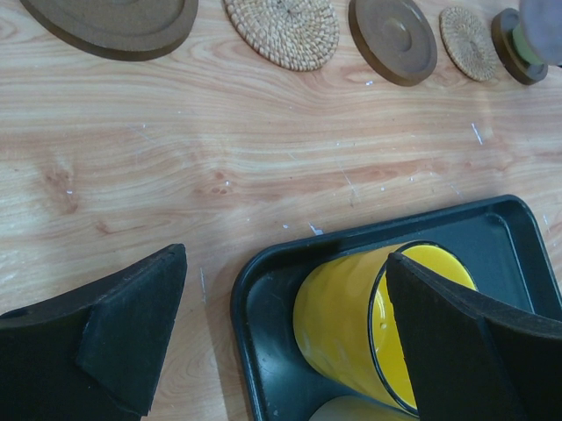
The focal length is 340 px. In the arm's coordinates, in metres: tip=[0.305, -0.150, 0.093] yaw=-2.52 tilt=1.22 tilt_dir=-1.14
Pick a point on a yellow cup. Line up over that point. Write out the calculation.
Yellow cup: at (344, 324)
Going straight down, the gripper lands at: (238, 272)
Error right in the picture ≈ 0.043 m
Error up in the picture ≈ -0.029 m
Picture right, in the arm's axes = (cos(yaw), sin(yaw)) = (cos(-2.52), sin(-2.52)) = (-0.813, -0.582)
Picture up, in the arm's axes = (-sin(yaw), cos(yaw)) = (0.582, -0.813)
Move = error right × picture right + error up × picture up = 0.043 × (-0.813, -0.582) + (-0.029) × (0.582, -0.813) = (-0.052, -0.001) m
Target = tip + move = (0.305, -0.150) + (-0.052, -0.001) = (0.253, -0.151) m
Length of the move = √((-0.052)² + (-0.001)²) = 0.052 m
Lined up to begin with (within 0.02 m)? 0.052 ≥ 0.02, so no
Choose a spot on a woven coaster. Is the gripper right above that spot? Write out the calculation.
Woven coaster: at (295, 32)
Going straight down, the gripper lands at: (238, 272)
Error right in the picture ≈ 0.038 m
Error up in the picture ≈ 0.200 m
Picture right, in the arm's axes = (cos(yaw), sin(yaw)) = (cos(-2.52), sin(-2.52)) = (-0.813, -0.582)
Picture up, in the arm's axes = (-sin(yaw), cos(yaw)) = (0.582, -0.813)
Move = error right × picture right + error up × picture up = 0.038 × (-0.813, -0.582) + 0.200 × (0.582, -0.813) = (0.086, -0.185) m
Target = tip + move = (0.305, -0.150) + (0.086, -0.185) = (0.391, -0.335) m
Length of the move = √(0.086² + (-0.185)²) = 0.204 m
Lined up (within 0.02 m)? 0.204 ≥ 0.02, so no
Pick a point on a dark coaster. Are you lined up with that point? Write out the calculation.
Dark coaster: at (391, 30)
Going straight down, the gripper lands at: (238, 272)
Error right in the picture ≈ 0.146 m
Error up in the picture ≈ 0.253 m
Picture right, in the arm's axes = (cos(yaw), sin(yaw)) = (cos(-2.52), sin(-2.52)) = (-0.813, -0.582)
Picture up, in the arm's axes = (-sin(yaw), cos(yaw)) = (0.582, -0.813)
Move = error right × picture right + error up × picture up = 0.146 × (-0.813, -0.582) + 0.253 × (0.582, -0.813) = (0.029, -0.291) m
Target = tip + move = (0.305, -0.150) + (0.029, -0.291) = (0.334, -0.441) m
Length of the move = √(0.029² + (-0.291)²) = 0.292 m
Lined up (within 0.02 m)? 0.292 ≥ 0.02, so no
